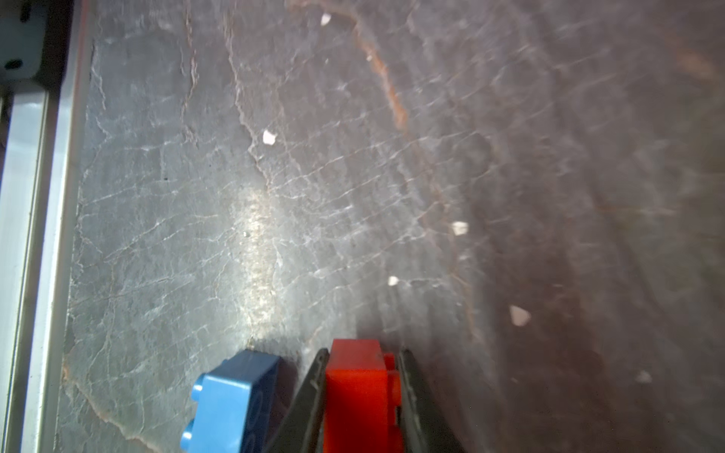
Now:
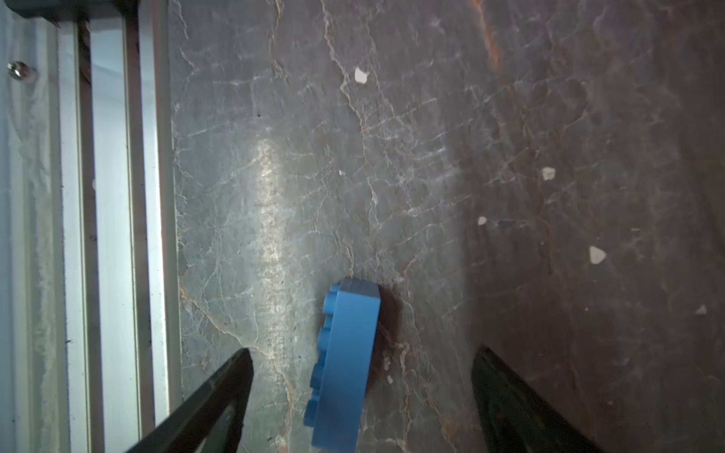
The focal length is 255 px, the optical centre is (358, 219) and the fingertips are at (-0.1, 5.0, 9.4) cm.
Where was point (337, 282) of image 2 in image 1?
[236, 356]
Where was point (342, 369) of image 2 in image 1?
out of view
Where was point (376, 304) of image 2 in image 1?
[247, 392]
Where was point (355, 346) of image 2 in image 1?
[219, 446]
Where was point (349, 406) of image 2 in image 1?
out of view
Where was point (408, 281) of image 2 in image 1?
[314, 352]
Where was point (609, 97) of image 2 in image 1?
[514, 150]
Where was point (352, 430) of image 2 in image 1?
out of view
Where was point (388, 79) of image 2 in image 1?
[295, 140]
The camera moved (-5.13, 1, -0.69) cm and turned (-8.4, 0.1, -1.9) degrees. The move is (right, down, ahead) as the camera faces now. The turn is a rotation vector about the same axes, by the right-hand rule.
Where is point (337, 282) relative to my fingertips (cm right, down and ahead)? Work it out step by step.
Match in image 1: (236, 356)
Lens distortion: small
With the camera's turn undone = (236, 356) rotated by (8.4, -0.1, 1.9) degrees = (239, 307)
Shift in x = 239 - 337 = -98 px
Pixels from centre = 239 - 358 = -119 px
Depth = (focal length * move right - pixels from centre * move ahead) / shift = (255 * (-5.13) - (-119) * (-0.69)) / (-98) = (-1308.15 - 82.11) / (-98) = -1390.26 / (-98) = 14.2 cm
Right of the camera ≈ -1.2 cm
Down from the camera ≈ 3.3 cm
From the fingertips = (right, down, depth) - fingertips = (-1.2, 3.3, 14.2) - (-0.1, 5.0, 9.4) = (-1.1, -1.7, 4.8) cm
Between the fingers? no
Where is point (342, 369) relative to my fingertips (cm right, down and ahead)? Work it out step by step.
Match in image 1: out of view, so can't triangulate
Estimated depth ≈ 10.9 cm
Right of the camera ≈ -0.7 cm
Down from the camera ≈ 6.0 cm
From the fingertips = (right, down, depth) - fingertips = (-0.7, 6.0, 10.9) - (-0.1, 5.0, 9.4) = (-0.6, 1.0, 1.5) cm
Between the fingers? maybe
